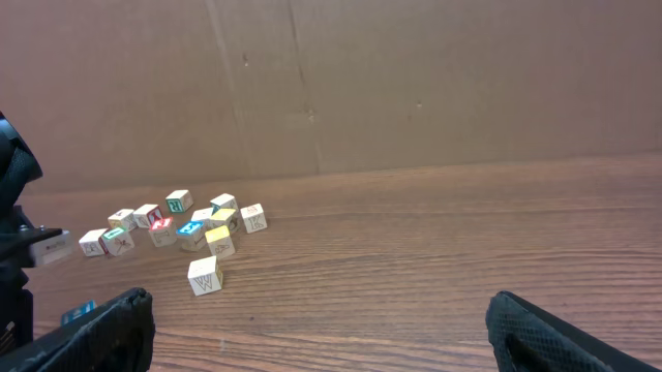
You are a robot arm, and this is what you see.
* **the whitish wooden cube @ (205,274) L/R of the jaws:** Left
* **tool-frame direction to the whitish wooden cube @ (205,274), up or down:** Down
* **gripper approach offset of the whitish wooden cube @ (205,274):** 0.230 m
